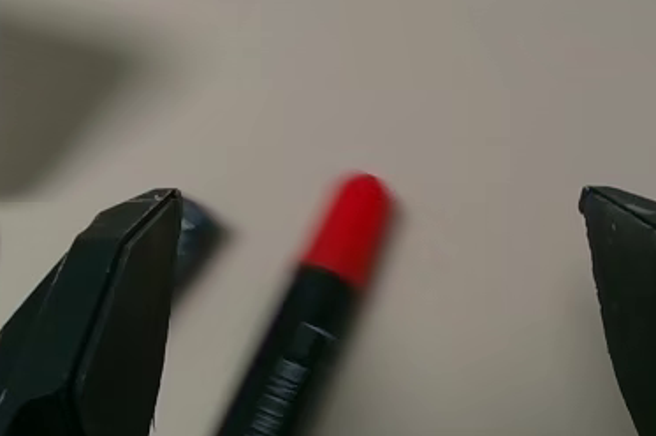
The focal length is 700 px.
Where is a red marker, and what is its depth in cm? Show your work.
Pixel: (303, 324)
Edges: (276, 315), (336, 343)
Size in the image = sqrt((336 - 276)^2 + (343 - 315)^2) = 66 px
Actual size ≈ 1.6 cm
Distance = focal length * actual size / size in the image = 700 * 1.6 / 66 = 17.0 cm
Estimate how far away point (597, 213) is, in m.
0.116
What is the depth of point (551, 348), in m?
0.165
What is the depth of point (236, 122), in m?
0.211
